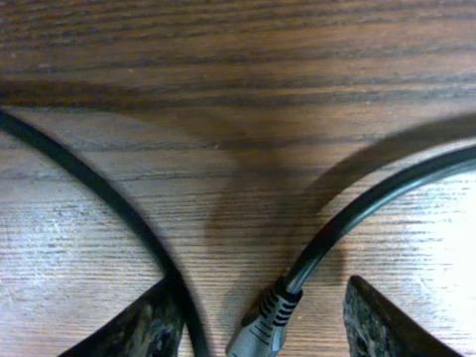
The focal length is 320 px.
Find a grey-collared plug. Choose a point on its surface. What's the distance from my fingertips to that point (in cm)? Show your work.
Where the fingertips would meet: pixel (266, 295), depth ≈ 9.5 cm
Grey-collared plug: pixel (260, 337), depth ≈ 10.5 cm
Forward = object depth − fingertip depth = 10.5 − 9.5 = 1.0 cm
Right of the fingertips ≈ -0.2 cm
Down from the fingertips ≈ 1.8 cm
Distance = √(forward² + right² + down²) = √(1.0² + (-0.2)² + 1.8²) = 2.1 cm
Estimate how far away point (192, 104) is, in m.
0.084
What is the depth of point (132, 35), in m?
0.079
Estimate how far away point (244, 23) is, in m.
0.075
